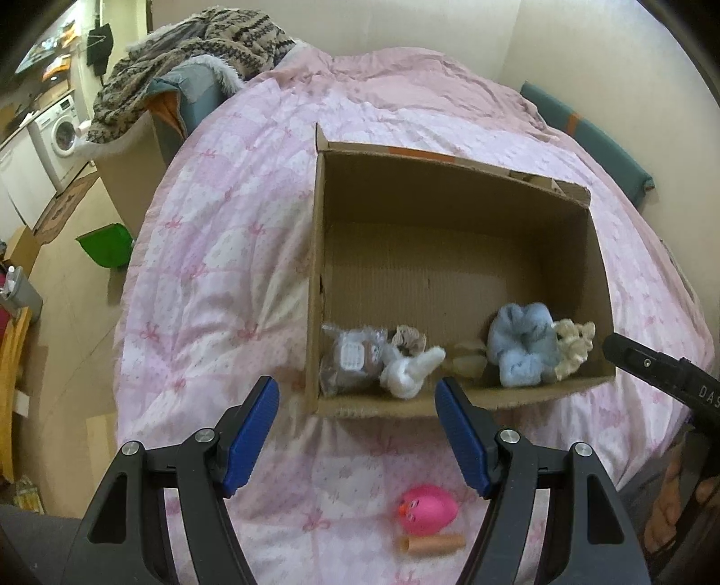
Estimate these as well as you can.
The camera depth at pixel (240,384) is 22 centimetres.
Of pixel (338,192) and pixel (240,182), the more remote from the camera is pixel (240,182).
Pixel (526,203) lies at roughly 22 centimetres from the camera.
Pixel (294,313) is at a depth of 27 centimetres.
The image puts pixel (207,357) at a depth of 23 centimetres.
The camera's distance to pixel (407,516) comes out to 16 centimetres.
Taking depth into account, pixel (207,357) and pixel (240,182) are 25 centimetres apart.
